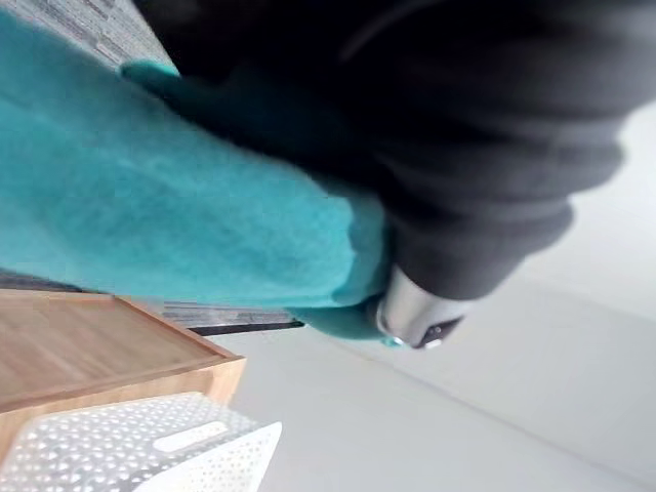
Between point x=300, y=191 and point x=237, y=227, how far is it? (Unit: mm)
16 millimetres.
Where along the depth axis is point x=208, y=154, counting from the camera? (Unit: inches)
2.5 inches.
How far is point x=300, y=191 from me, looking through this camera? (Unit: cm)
6.9 centimetres.
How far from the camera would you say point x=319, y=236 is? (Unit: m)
0.072 metres.
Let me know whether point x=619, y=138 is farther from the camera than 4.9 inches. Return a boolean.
False
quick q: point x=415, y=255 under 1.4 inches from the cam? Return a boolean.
False
